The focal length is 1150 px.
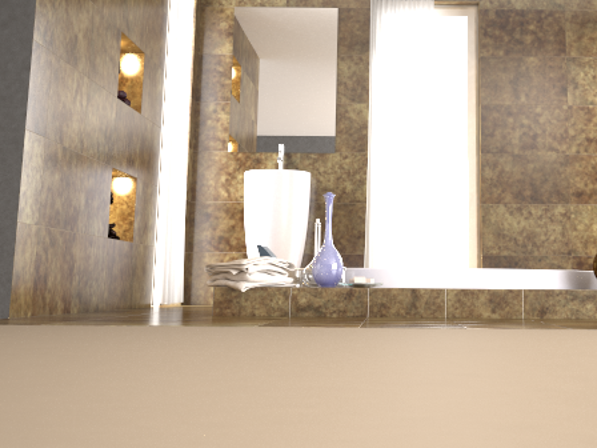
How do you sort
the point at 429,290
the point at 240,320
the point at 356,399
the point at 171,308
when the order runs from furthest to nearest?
the point at 171,308 → the point at 429,290 → the point at 240,320 → the point at 356,399

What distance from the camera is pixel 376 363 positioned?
1.98m

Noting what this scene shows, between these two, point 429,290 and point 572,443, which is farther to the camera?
point 429,290

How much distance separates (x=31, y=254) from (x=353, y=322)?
136cm

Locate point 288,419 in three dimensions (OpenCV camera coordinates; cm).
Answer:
(-1, 18, 114)

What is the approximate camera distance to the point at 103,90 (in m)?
5.78

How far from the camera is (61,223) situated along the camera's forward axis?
520cm

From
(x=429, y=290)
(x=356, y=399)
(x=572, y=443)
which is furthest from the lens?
(x=429, y=290)

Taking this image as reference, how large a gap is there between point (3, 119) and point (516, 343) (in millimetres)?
2607

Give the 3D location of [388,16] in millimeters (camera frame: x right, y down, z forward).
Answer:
(655, -1514, 8370)

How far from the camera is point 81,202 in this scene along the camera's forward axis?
5.51 m

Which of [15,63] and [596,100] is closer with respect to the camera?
[15,63]

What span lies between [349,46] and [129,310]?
2.93 meters

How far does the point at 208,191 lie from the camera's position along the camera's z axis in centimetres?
842

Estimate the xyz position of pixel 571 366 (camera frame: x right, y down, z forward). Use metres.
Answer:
(0.45, 0.23, 1.93)

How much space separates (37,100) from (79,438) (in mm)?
3905

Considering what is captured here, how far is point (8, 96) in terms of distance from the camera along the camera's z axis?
182 inches

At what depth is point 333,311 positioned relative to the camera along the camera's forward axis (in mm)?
5098

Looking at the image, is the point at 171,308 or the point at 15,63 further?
the point at 171,308

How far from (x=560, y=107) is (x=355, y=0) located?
66.9 inches

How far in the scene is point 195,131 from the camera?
845 cm

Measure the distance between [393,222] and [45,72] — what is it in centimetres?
387

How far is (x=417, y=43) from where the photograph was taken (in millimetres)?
8330
